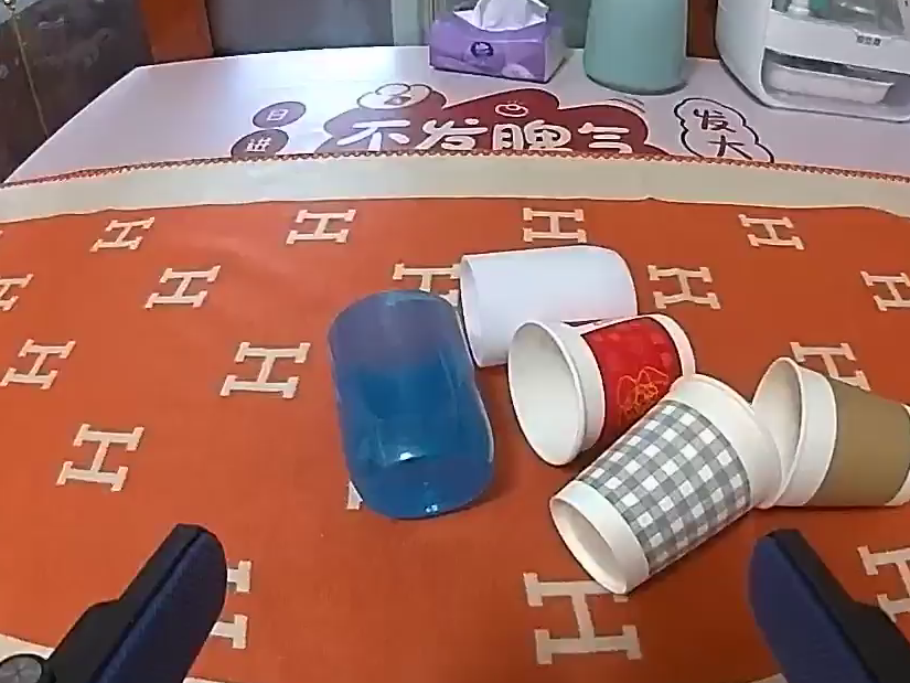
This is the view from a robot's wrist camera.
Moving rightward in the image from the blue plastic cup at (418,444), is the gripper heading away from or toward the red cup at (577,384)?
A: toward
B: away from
A: toward
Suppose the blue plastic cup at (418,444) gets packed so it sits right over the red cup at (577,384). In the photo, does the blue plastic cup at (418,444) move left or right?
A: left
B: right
B: right
